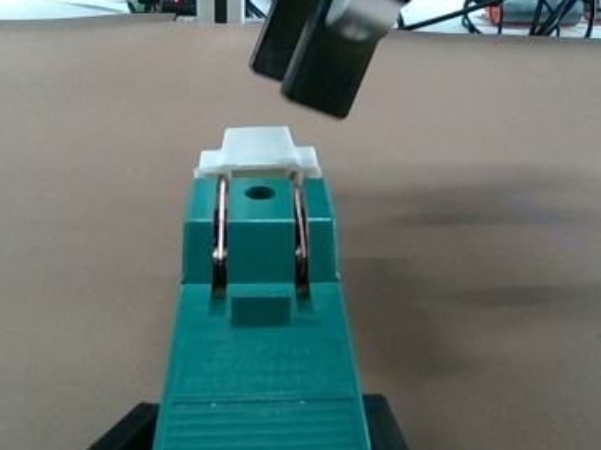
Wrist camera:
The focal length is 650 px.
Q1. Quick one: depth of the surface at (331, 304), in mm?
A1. Somewhere near 163 millimeters.

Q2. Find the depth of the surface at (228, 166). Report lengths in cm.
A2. The depth is 19.4 centimeters.

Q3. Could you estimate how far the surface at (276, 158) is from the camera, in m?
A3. Its depth is about 0.197 meters.

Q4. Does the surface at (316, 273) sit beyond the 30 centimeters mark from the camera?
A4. no

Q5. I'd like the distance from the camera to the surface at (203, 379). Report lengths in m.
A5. Its depth is about 0.140 meters.

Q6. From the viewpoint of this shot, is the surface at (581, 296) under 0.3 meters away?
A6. yes

